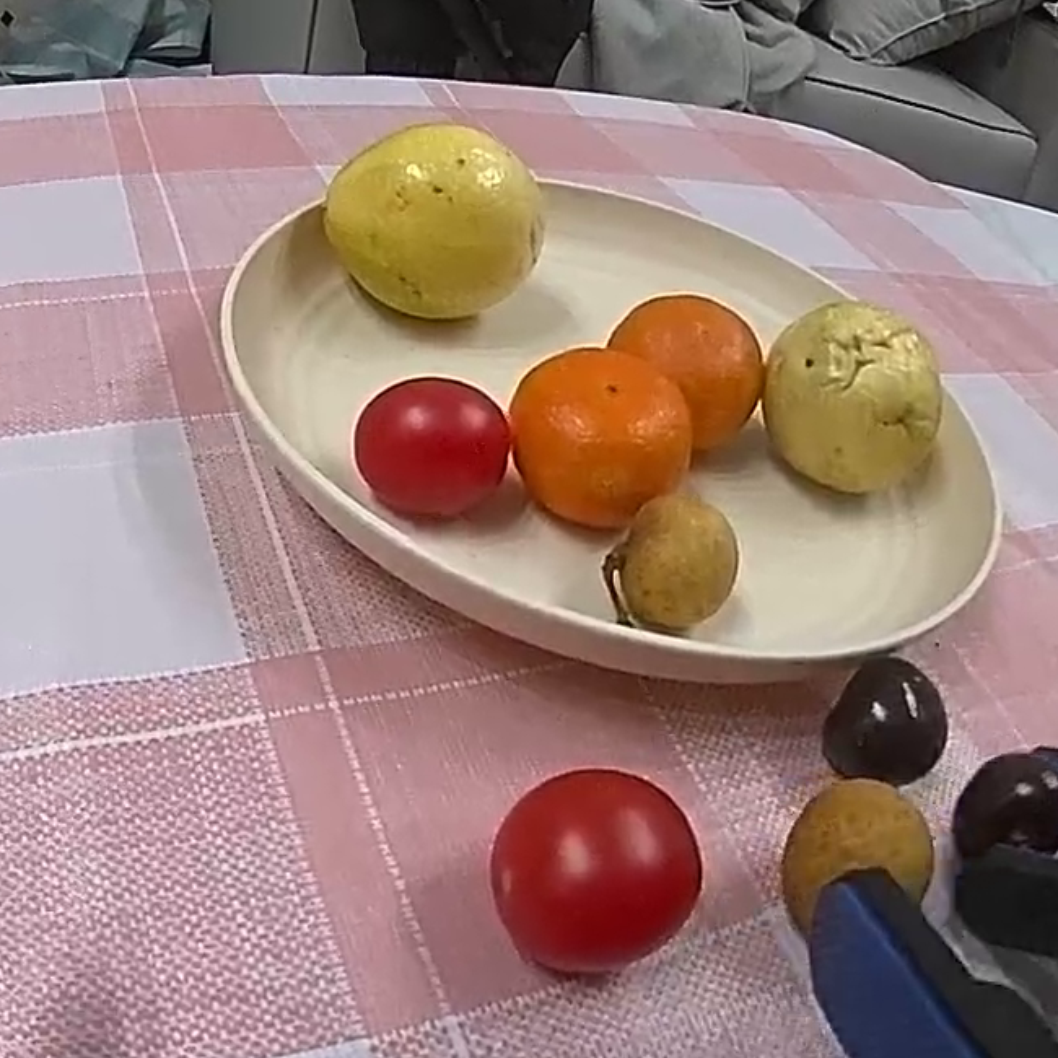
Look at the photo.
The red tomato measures 3.1 cm across.
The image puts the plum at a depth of 14.6 cm.
